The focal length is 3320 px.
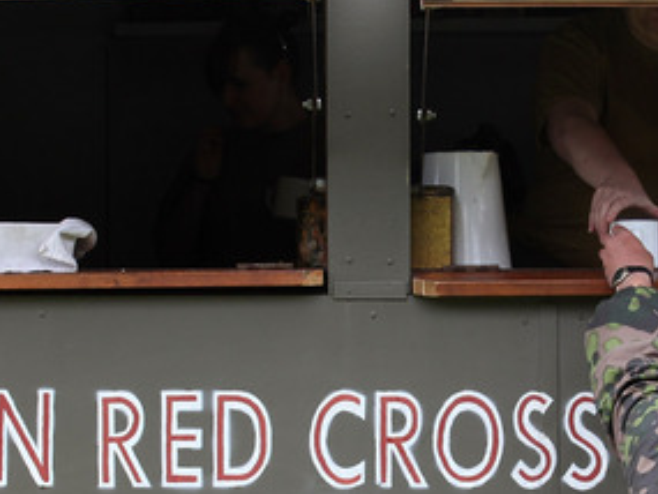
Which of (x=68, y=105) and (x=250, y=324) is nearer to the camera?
(x=250, y=324)

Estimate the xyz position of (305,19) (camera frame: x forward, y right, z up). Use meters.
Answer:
(10.34, -0.07, 0.71)

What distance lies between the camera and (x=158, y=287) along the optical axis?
24.4 ft

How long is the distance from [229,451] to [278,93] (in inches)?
87.2

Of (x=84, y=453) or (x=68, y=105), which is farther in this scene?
(x=68, y=105)

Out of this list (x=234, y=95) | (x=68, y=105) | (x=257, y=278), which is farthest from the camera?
(x=68, y=105)

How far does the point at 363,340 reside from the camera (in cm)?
749

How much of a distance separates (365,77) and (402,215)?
0.33 metres

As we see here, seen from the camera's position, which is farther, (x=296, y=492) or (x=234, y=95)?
(x=234, y=95)

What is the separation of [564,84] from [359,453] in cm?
117

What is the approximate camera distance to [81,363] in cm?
750

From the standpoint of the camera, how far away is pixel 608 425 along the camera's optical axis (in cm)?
680

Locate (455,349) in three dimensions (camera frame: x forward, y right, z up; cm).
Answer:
(748, 29, -23)

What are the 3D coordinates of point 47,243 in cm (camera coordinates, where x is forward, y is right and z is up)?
(757, -64, 1)

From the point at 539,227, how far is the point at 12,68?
15.5 ft

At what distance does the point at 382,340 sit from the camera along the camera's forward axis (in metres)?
7.49

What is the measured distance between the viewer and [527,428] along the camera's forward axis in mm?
7462

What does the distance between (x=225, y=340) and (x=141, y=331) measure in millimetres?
189

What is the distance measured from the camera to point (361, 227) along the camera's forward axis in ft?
24.7

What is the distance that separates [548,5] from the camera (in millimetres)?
6886

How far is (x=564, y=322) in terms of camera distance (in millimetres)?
7449

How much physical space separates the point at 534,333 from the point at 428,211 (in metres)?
0.42

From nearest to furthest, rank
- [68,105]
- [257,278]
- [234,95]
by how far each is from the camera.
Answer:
[257,278], [234,95], [68,105]
